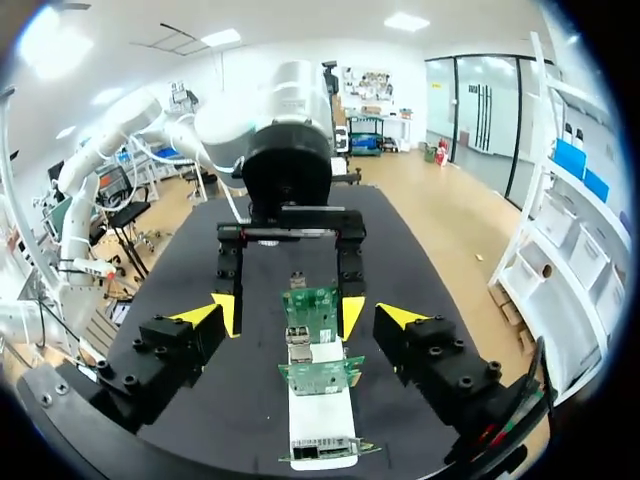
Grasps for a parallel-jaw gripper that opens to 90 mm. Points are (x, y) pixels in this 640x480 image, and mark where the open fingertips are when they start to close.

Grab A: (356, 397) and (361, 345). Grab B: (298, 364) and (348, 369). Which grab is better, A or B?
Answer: A

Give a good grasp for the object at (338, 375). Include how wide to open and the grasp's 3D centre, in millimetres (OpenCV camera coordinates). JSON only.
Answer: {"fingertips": [[276, 367], [366, 363]], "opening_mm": 79, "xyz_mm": [13, 116, 156]}

